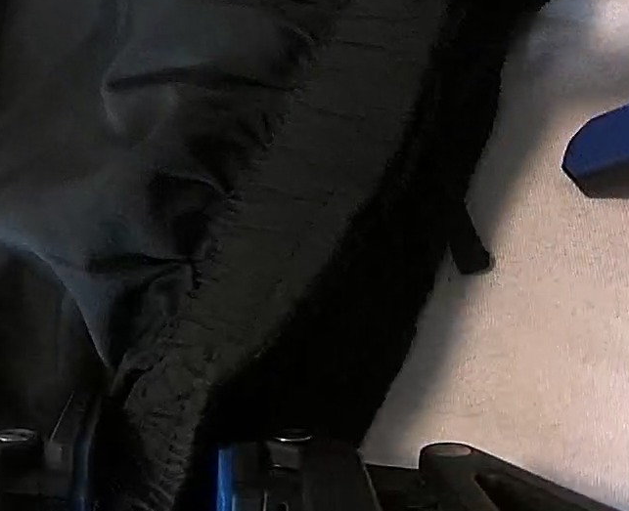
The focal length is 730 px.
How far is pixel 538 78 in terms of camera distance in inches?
6.91

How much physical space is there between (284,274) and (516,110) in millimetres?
82

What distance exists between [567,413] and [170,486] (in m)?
0.084

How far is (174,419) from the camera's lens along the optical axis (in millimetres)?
121

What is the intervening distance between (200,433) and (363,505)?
43 millimetres

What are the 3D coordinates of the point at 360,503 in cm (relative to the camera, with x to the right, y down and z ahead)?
(0.6, 3.0, 8.5)

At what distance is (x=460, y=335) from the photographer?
163 millimetres

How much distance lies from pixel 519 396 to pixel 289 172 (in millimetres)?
70

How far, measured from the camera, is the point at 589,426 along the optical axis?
0.470ft

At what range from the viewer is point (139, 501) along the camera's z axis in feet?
0.383

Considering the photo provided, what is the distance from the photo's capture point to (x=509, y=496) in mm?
89

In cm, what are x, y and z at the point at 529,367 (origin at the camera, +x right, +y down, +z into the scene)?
(4.8, 2.4, 15.4)

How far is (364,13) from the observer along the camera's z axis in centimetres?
14.4

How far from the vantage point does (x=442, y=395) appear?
159 mm

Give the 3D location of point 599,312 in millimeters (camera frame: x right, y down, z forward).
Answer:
(63, 12, 151)

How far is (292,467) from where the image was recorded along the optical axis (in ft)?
0.328
